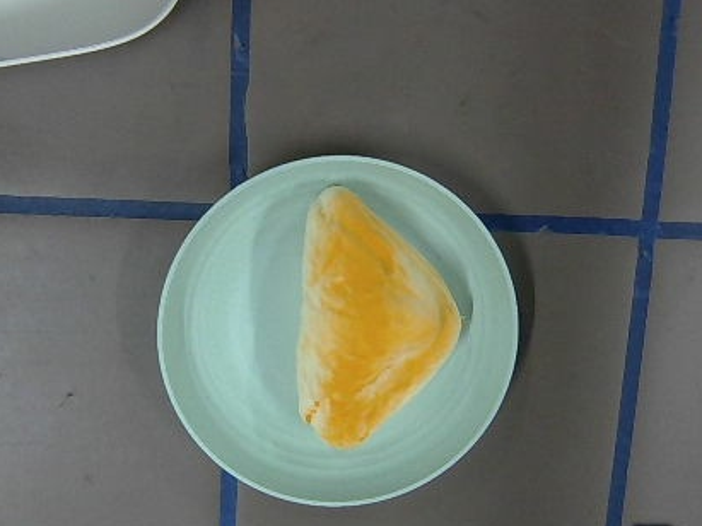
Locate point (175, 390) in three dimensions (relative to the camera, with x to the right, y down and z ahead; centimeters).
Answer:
(-9.8, 7.1, 43.9)

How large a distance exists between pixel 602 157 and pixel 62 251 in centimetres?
31.2

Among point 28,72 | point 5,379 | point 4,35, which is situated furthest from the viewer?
point 5,379

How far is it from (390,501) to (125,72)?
29.5 cm

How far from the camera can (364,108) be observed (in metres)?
0.442

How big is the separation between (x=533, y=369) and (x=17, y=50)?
332 millimetres

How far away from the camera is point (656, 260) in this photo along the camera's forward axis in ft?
1.542

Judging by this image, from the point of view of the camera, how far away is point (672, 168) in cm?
46.1

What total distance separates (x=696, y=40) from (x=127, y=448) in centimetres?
40.4

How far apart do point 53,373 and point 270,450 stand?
0.133 meters

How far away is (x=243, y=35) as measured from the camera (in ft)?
1.411

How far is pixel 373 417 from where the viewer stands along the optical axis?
17.27 inches

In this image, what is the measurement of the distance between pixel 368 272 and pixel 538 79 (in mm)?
149

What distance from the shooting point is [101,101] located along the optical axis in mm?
430

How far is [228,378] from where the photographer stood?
45.6 centimetres

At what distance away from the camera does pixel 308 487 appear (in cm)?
46.3

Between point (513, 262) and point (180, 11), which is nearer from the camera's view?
point (180, 11)

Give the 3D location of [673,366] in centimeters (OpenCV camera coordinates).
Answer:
(19.5, 6.2, 48.3)

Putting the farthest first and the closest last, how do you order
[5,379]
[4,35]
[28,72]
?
[5,379], [28,72], [4,35]

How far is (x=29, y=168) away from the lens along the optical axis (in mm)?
433

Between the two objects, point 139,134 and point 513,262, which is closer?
point 139,134

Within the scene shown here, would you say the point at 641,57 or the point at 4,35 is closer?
the point at 4,35

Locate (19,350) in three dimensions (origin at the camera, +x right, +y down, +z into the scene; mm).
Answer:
(-191, 51, 450)
